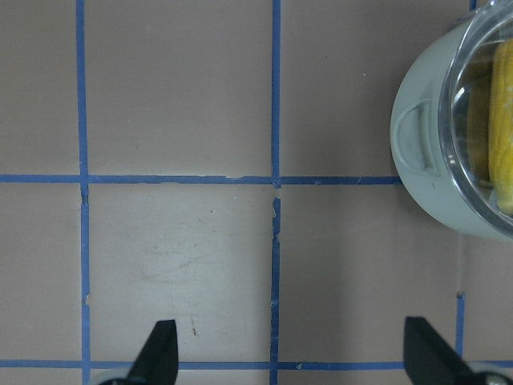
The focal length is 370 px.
The in-plane displacement between the gripper axis and the corn at (x=501, y=94) amounts to 24 cm right and 13 cm up.
In the gripper's forward direction, the gap from the tips to the corn at (x=501, y=94) measures 24 cm.
